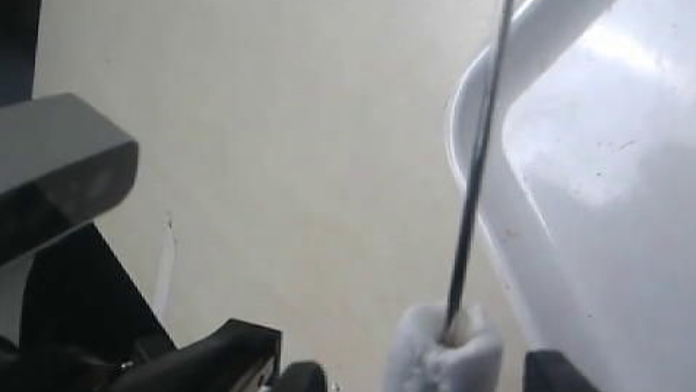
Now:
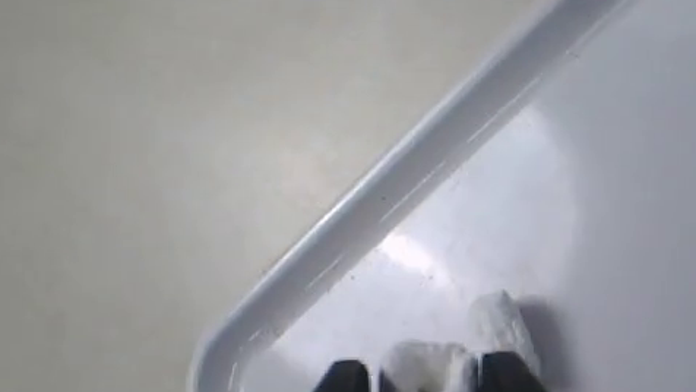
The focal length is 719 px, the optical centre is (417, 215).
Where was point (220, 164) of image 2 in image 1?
out of view
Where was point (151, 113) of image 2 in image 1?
out of view
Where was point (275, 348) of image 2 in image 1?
[545, 78]
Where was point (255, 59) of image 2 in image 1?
out of view
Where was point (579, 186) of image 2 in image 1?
out of view
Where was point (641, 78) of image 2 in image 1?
out of view
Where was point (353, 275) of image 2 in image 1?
out of view
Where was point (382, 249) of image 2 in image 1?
out of view
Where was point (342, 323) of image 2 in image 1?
[629, 43]
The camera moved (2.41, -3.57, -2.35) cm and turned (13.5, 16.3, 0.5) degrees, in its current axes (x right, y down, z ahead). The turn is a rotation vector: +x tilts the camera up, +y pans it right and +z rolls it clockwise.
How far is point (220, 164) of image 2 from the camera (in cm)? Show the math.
Match in image 1: out of view, so can't triangulate
Depth by eye ≈ 29.7 cm
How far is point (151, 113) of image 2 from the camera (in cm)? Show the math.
Match in image 1: out of view, so can't triangulate
Depth by eye ≈ 32.8 cm
